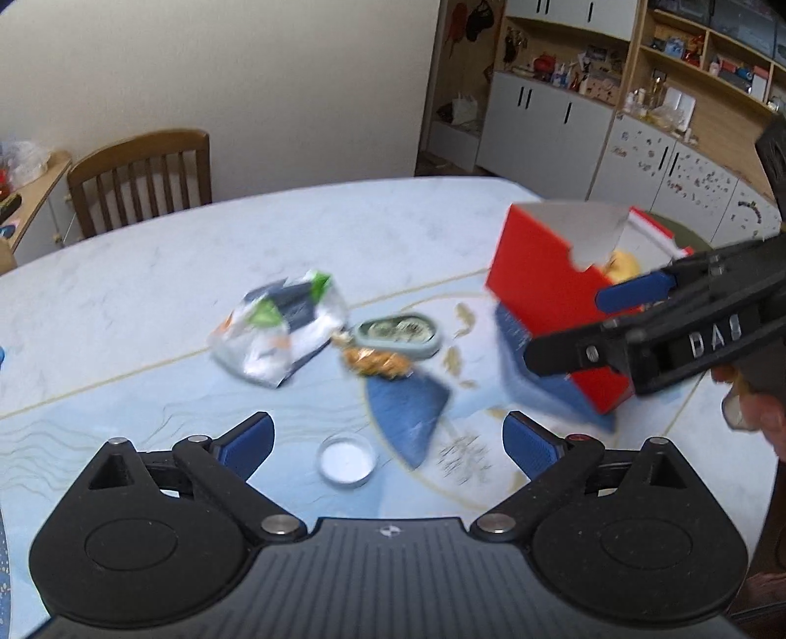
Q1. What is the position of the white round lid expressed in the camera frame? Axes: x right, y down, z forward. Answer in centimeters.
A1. (-3.2, 9.0, 24.8)

